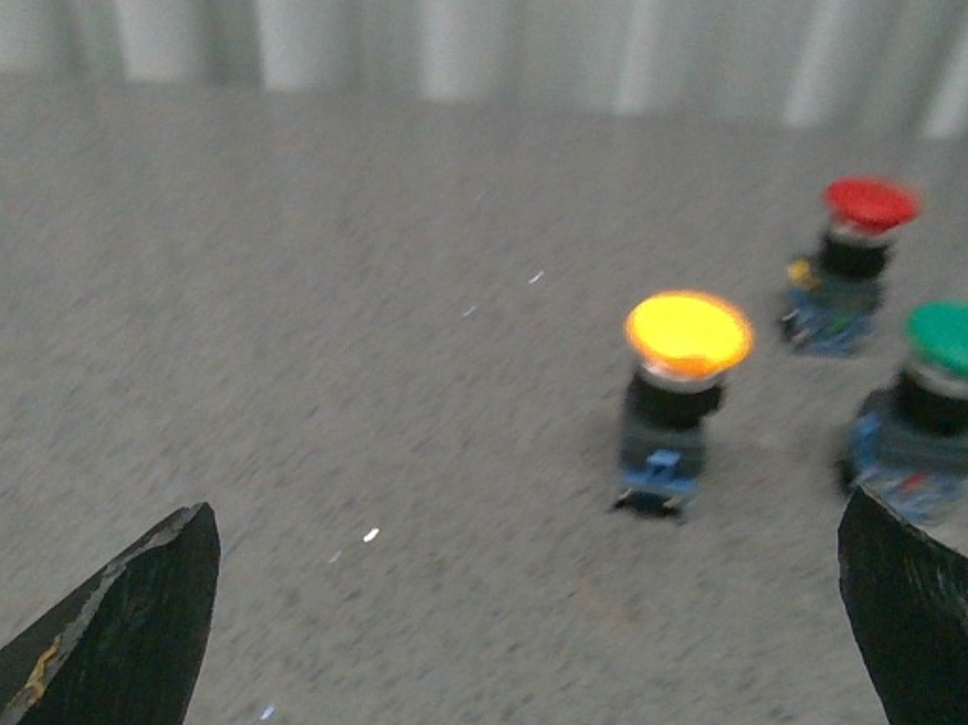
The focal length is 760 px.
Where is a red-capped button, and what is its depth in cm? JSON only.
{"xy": [872, 204], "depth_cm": 31.5}
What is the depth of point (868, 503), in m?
0.095
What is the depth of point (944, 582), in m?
0.080
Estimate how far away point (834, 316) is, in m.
0.345
